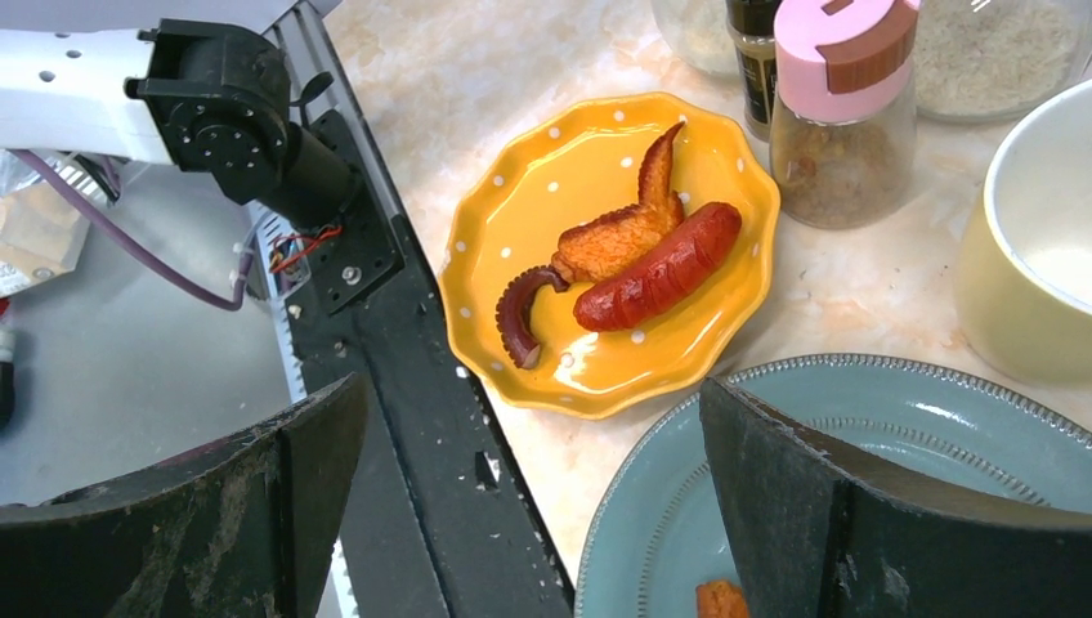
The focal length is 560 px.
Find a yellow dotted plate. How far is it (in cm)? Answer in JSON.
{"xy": [559, 179], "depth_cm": 35.1}
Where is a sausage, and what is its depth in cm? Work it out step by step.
Location: (639, 295)
Edge pixels: (588, 328), (741, 219)
Apparent size = sqrt((741 - 588)^2 + (328 - 219)^2) = 188 px
Physical size ≈ 9.1 cm
Depth = focal length * physical size / apparent size = 560 * 9.1 / 188 = 27.1 cm
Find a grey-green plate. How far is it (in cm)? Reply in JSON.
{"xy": [941, 421], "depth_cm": 21.6}
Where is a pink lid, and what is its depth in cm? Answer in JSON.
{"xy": [844, 39], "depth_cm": 19.1}
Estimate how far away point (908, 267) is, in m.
0.256
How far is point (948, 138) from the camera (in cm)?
26.9
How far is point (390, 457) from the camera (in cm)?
33.3
